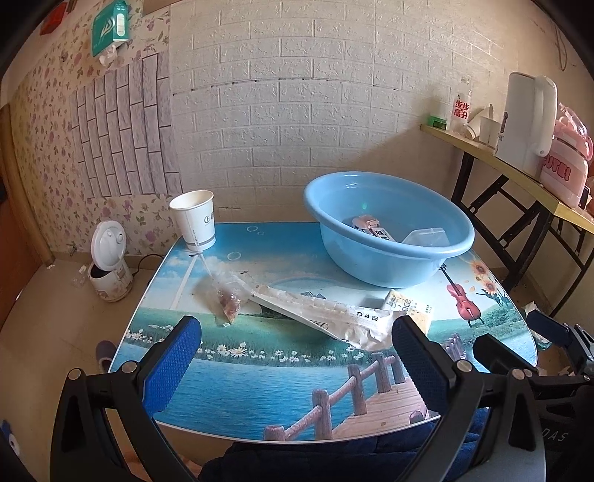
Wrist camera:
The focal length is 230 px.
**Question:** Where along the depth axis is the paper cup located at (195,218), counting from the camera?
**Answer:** 313 mm

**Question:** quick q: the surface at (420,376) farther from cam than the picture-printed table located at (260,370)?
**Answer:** nope

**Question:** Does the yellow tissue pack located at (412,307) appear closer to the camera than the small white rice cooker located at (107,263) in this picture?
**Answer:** yep

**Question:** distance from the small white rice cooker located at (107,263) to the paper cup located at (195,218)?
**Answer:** 786 mm

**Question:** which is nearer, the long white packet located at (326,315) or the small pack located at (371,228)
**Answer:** the long white packet

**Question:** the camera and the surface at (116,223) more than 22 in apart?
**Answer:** yep

